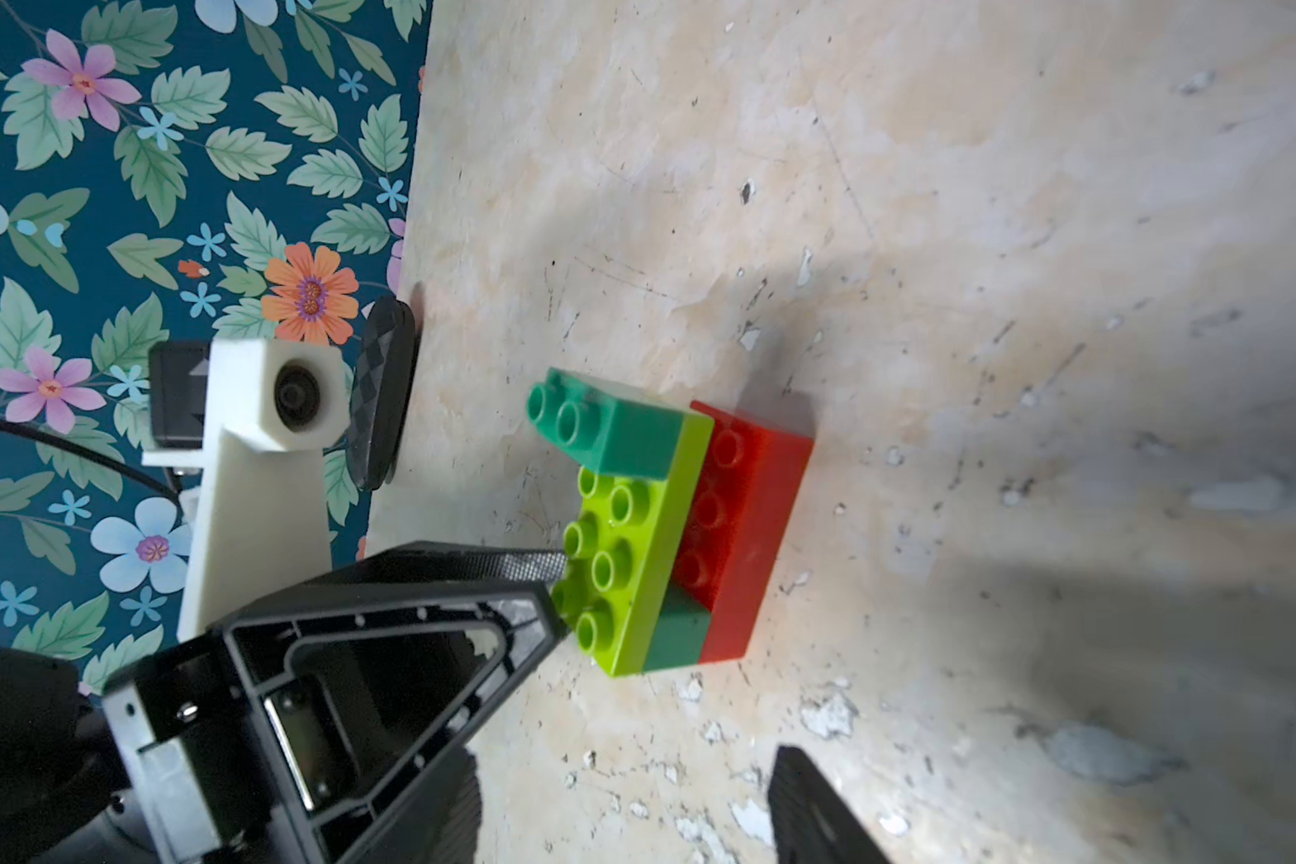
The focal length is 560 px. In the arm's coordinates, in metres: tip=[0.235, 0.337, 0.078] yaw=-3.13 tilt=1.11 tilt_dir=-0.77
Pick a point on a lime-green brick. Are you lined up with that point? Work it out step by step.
Lime-green brick: pixel (614, 538)
Going straight down, the gripper lands at: (846, 728)
Offset right in the image ≈ -0.027 m
Offset up in the image ≈ 0.041 m
Image right, in the arm's axes = (cos(yaw), sin(yaw)) = (cos(-3.13), sin(-3.13)) = (-1.000, -0.012)
Image up, in the arm's axes = (-sin(yaw), cos(yaw)) = (0.012, -1.000)
Move = offset right * image right + offset up * image up = -0.027 * (-1.000, -0.012) + 0.041 * (0.012, -1.000) = (0.027, -0.041) m
New position = tip + move = (0.235, 0.337) + (0.027, -0.041) = (0.262, 0.296) m
Length of the move = sqrt(0.027^2 + (-0.041)^2) = 0.049 m
Lined up (within 0.02 m)? 0.049 >= 0.02, so no
